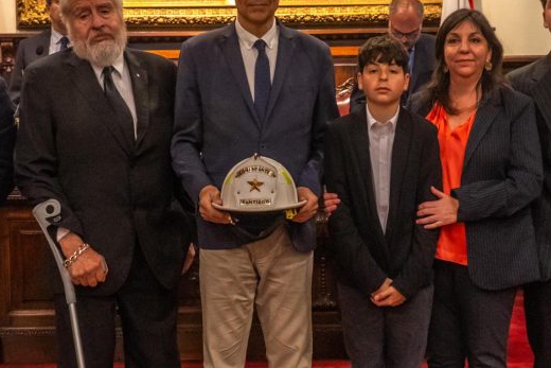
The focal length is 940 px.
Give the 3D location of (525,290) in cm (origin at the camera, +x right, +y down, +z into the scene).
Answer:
(89, 38, 333)

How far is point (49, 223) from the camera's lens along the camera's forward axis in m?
3.03

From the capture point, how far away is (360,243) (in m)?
3.09

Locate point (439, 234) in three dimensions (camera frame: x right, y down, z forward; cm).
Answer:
(56, 17, 320)

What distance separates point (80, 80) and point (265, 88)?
64 centimetres

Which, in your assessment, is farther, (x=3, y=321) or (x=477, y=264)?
(x=3, y=321)

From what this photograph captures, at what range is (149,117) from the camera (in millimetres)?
3225

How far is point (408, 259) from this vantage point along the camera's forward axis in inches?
122

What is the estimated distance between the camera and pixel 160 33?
6.83 m

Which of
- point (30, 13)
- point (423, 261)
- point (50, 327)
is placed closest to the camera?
point (423, 261)

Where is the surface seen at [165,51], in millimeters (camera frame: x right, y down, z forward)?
(-800, -968, 6861)

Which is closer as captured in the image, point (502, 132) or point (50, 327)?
point (502, 132)

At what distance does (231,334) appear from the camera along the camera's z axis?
3146 mm

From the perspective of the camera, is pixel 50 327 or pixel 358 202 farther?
pixel 50 327

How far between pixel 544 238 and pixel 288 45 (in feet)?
3.63

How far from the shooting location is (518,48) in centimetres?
693

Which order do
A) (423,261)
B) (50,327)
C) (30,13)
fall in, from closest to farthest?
(423,261) → (50,327) → (30,13)

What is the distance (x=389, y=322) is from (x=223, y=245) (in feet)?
2.04

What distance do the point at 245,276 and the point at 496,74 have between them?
1109 millimetres

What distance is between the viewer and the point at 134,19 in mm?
6784

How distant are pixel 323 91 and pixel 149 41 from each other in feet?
12.8

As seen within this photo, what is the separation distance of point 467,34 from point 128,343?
1604 millimetres

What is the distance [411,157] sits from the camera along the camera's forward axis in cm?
310
